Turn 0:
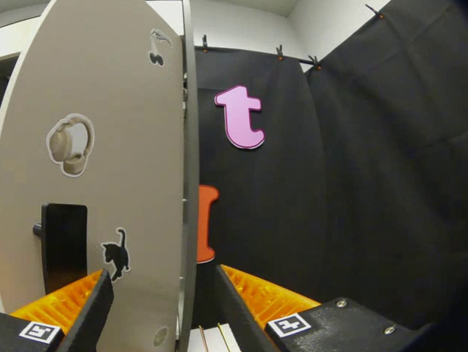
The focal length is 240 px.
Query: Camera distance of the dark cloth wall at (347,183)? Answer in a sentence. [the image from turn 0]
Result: By my estimate, the dark cloth wall at (347,183) is 797 mm from the camera.
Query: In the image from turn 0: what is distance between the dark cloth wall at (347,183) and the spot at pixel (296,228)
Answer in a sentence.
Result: As the crow flies, the dark cloth wall at (347,183) to the spot at pixel (296,228) is 258 mm.
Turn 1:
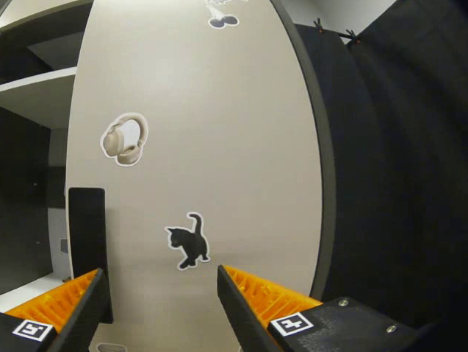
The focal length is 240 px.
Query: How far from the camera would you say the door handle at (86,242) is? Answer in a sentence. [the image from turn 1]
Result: Along the camera's viewing axis, the door handle at (86,242) is 150 mm out.
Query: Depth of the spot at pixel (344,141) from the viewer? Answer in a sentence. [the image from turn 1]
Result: By my estimate, the spot at pixel (344,141) is 739 mm from the camera.
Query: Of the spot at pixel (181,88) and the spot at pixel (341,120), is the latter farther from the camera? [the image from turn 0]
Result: yes
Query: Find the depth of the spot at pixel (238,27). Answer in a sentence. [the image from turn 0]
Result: Looking through the camera, the spot at pixel (238,27) is about 1559 mm away.
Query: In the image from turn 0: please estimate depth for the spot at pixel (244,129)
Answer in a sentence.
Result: The distance between the lens and the spot at pixel (244,129) is 847 mm.
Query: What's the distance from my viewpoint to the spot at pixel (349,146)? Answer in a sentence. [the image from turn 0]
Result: The estimated depth of the spot at pixel (349,146) from the camera is 800 mm.
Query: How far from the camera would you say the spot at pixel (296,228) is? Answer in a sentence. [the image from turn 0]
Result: The z-distance from the camera to the spot at pixel (296,228) is 806 mm.
